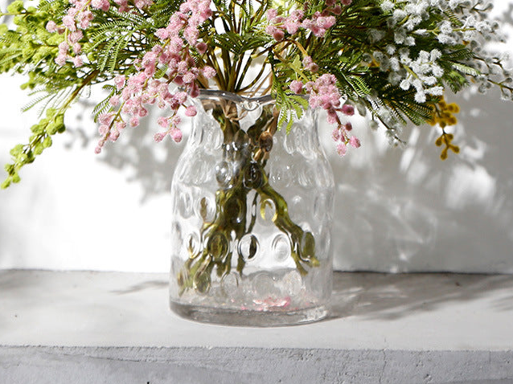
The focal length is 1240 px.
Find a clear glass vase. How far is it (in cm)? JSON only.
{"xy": [251, 216], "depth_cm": 106.3}
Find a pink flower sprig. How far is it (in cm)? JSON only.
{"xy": [163, 75], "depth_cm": 100.4}
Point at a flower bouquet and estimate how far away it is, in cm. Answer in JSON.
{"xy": [240, 55], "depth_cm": 106.2}
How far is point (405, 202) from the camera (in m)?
1.261
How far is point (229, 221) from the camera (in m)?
1.063
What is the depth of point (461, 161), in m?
1.260
